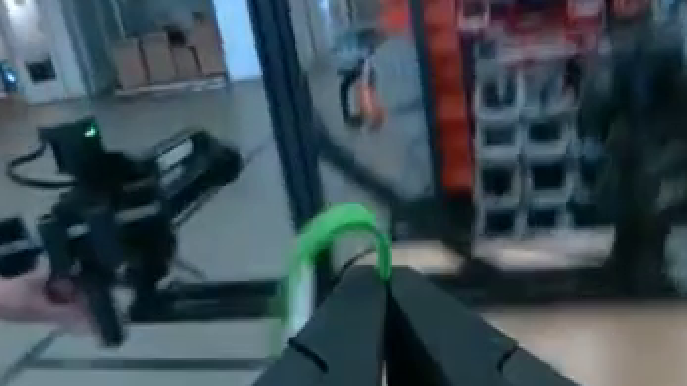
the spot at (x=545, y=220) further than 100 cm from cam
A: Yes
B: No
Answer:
A
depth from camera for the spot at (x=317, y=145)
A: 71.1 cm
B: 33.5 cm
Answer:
A
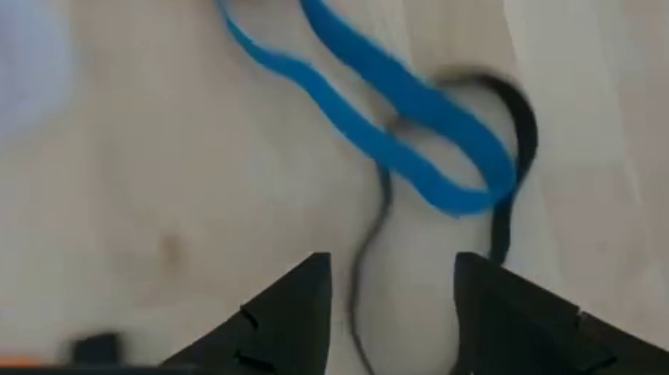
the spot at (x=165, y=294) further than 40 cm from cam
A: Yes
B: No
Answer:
B
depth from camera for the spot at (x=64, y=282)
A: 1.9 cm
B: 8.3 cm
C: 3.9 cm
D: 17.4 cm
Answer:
D
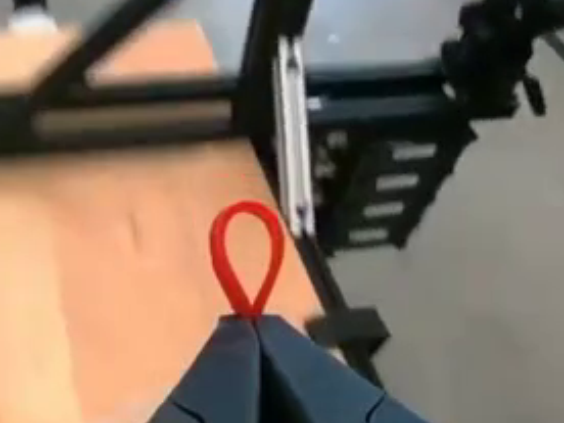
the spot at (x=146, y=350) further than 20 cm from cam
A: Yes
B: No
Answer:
A
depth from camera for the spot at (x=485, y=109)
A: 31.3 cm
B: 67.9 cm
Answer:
B
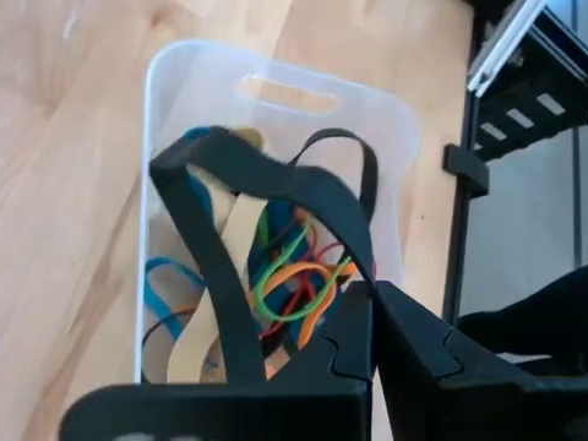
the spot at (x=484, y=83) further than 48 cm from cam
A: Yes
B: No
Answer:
B
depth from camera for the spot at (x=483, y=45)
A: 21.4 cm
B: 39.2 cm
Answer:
B
